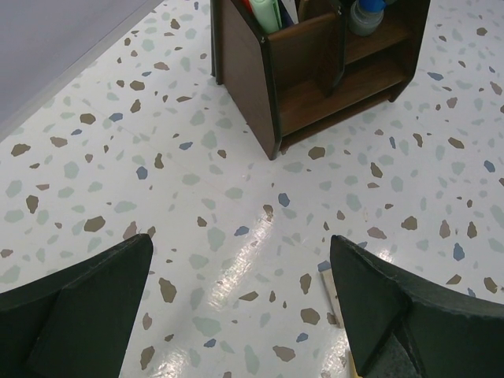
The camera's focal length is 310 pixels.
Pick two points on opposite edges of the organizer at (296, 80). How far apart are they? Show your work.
Real size ≈ 22.9 cm
Edge pixels: (216, 79), (411, 79)
Apparent size = 411 - 216 = 195 px
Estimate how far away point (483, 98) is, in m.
0.401
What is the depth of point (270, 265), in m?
0.308
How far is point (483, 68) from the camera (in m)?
0.420
